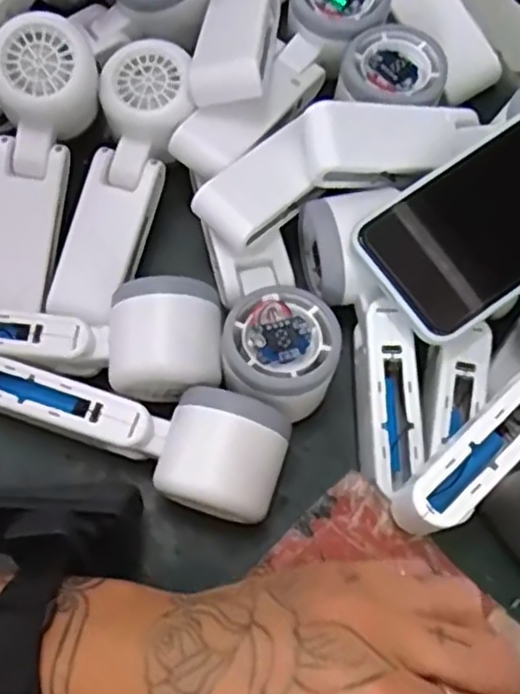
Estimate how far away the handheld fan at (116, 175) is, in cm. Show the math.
Edge pixels: (159, 40), (90, 325)
Actual span ~ 16.5 cm
Span in the image = sqrt((159 - 90)**2 + (325 - 40)**2) = 293 px
Focal length ~ 720 px
Distance from the camera = focal length * actual span / span in the image = 720 * 16.5 / 293 = 40.5 cm
